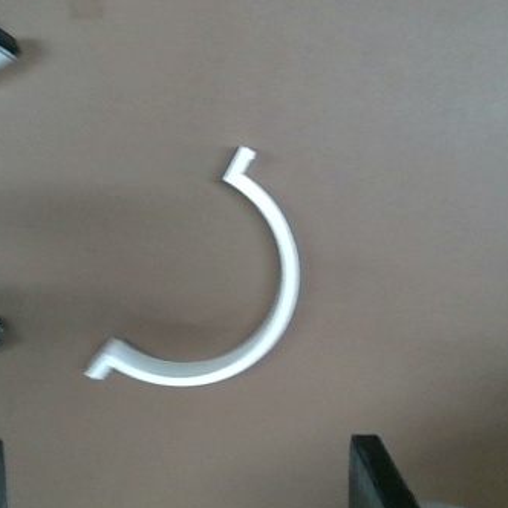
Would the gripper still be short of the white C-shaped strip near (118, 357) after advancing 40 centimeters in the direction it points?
No.

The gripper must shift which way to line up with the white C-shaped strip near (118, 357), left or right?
Hmm, left.

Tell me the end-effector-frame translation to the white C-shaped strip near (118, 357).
Move 6.0 centimeters to the left, 5.2 centimeters down and 25.0 centimeters forward.

